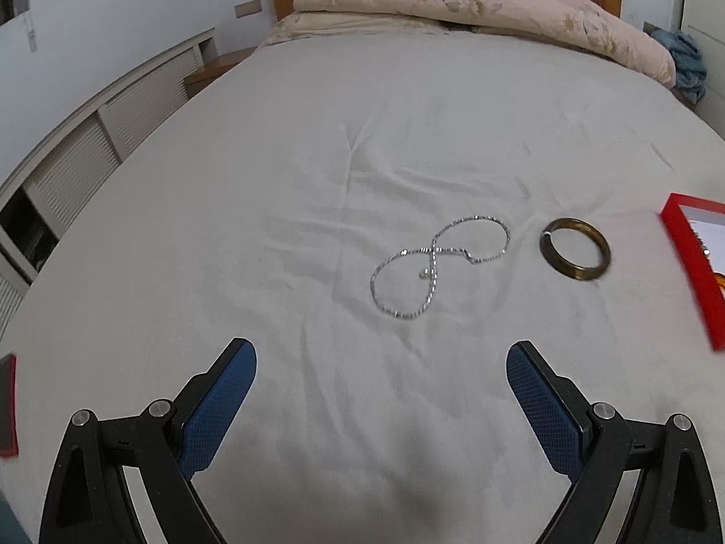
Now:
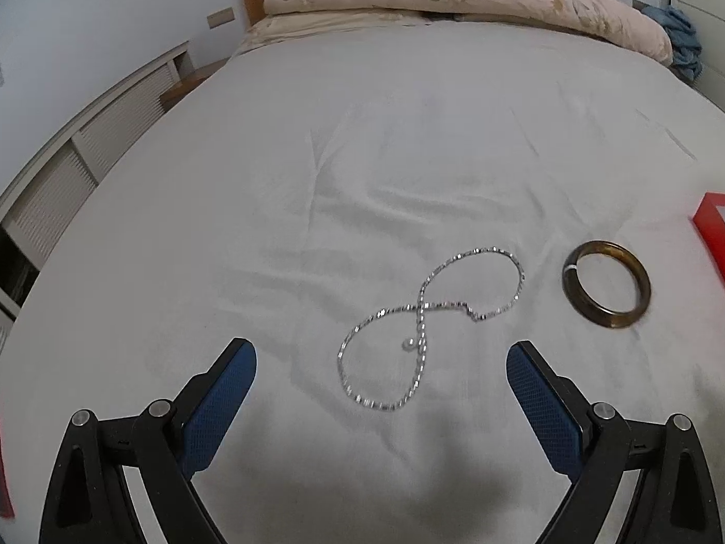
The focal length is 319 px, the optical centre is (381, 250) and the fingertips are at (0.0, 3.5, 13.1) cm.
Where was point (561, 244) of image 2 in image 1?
[541, 219]
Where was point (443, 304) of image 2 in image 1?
[450, 250]
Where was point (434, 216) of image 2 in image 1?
[445, 191]
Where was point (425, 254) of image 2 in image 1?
[437, 216]
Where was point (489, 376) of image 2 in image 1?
[482, 300]
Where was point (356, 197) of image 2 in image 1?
[384, 173]
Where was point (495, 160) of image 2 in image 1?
[495, 155]
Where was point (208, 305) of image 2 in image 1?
[261, 245]
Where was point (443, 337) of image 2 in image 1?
[449, 271]
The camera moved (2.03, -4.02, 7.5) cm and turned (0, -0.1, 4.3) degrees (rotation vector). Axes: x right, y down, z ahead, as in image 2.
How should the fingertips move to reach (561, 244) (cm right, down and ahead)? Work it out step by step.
Match in image 1: (541, 219)
Lens distortion: too large to triangulate
Depth ~ 22.2 cm
Right of the camera ~ 14.2 cm
Down from the camera ~ -0.5 cm
From the fingertips = (right, down, depth) - fingertips = (14.2, -0.5, 22.2) - (0.0, 3.5, 13.1) = (14.2, -4.0, 9.1) cm
Would the fingertips close on that exact spot? no
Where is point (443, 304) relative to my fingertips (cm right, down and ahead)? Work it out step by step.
Match in image 1: (450, 250)
Lens distortion: small
Corrected for the turn = (450, 250) rotated by (0, 0.1, -4.3) degrees = (450, 245)
Shift in y = 245 - 304 = -59 px
Pixels from centre = 245 - 250 = -5 px
Depth = (focal length * move down - pixels from centre * move ahead) / shift = (319 * (-4.02) - (-5) * 7.5) / (-59) = (-1282.38 - (-37.5)) / (-59) = -1244.88 / (-59) = 21.1 cm
Right of the camera = (x - centre x) * depth / focal length = (443 - 381) * 21.1 / 319 = 4.1 cm
Down from the camera = (y - centre y) * depth / focal length = (304 - 250) * 21.1 / 319 = 3.6 cm
From the fingertips = (right, down, depth) - fingertips = (4.1, 3.6, 21.1) - (0.0, 3.5, 13.1) = (4.1, 0.1, 8.0) cm
Would the fingertips close on that exact spot? no
